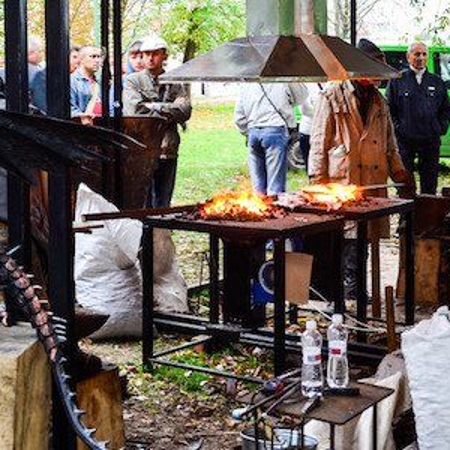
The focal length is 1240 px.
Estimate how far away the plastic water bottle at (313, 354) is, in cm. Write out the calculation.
Edges: (311, 319), (312, 397)
Physical size ≈ 32.2 cm
Apparent size = √((312 - 311)² + (397 - 319)²) = 78 px
Distance from the camera = focal length · physical size / apparent size = 1240 · 32.2 / 78 = 511.9 cm
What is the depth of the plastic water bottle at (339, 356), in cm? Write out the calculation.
Edges: (338, 313), (337, 390)
Physical size ≈ 32.7 cm
Apparent size = √((338 - 337)² + (390 - 313)²) = 77 px
Distance from the camera = focal length · physical size / apparent size = 1240 · 32.7 / 77 = 526.6 cm
